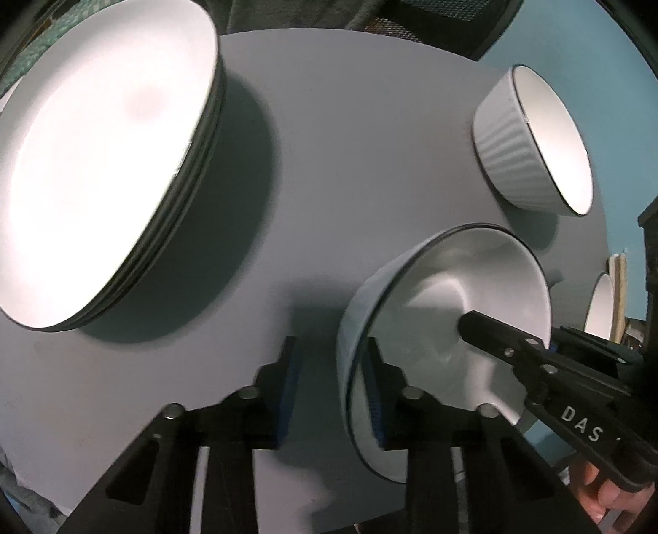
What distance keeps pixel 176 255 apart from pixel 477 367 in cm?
18.7

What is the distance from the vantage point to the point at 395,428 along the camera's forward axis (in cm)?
6.1

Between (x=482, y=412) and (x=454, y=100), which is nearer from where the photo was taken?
(x=482, y=412)

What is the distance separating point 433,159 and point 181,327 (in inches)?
6.81

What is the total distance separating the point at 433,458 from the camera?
0.048m

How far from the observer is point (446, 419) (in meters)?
0.061

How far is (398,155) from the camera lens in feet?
0.448

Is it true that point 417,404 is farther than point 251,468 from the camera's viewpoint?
Yes

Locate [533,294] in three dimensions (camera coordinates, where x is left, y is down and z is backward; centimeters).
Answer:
(-11.4, 1.4, -10.9)

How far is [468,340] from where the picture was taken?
0.128 m

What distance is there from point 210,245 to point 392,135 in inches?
4.66

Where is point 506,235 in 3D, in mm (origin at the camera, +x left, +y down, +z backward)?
(-85, -16, -102)

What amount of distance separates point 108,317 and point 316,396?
128 mm

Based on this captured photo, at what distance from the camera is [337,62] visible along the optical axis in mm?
127

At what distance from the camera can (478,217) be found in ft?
0.493

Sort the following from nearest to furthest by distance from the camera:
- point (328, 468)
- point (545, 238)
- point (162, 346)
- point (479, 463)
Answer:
point (479, 463) < point (162, 346) < point (328, 468) < point (545, 238)

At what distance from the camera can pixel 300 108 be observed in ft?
0.405
